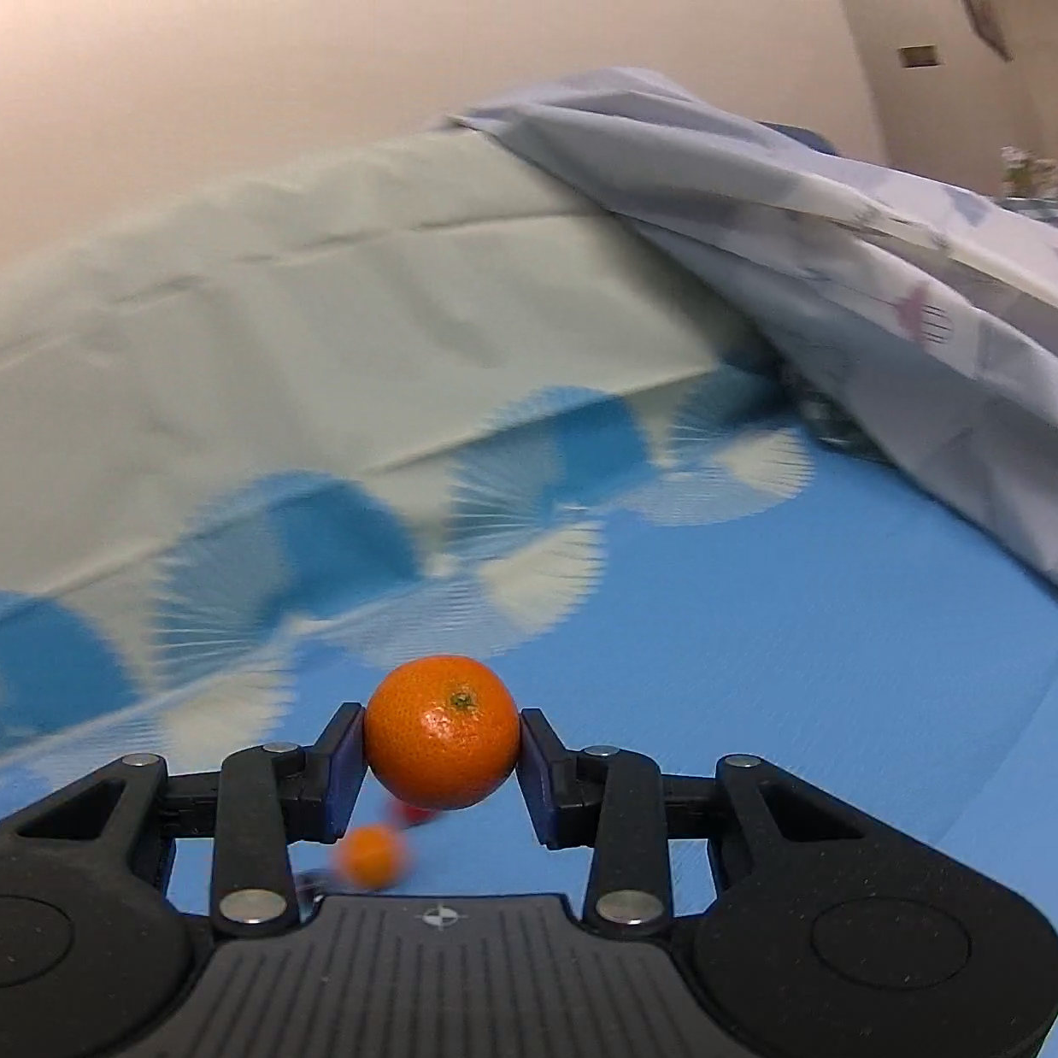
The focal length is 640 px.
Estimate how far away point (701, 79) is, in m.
0.814
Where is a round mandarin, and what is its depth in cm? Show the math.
Location: (442, 731)
Opposite edges: (437, 655), (446, 810)
Size in the image = √((446 − 437)² + (810 − 655)²) = 155 px
Physical size ≈ 3.1 cm
Depth = focal length × physical size / size in the image = 640 × 3.1 / 155 = 12.8 cm
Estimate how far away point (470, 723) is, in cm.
12.0
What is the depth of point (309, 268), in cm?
54.2
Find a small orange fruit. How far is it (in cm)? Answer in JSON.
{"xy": [370, 855], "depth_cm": 32.4}
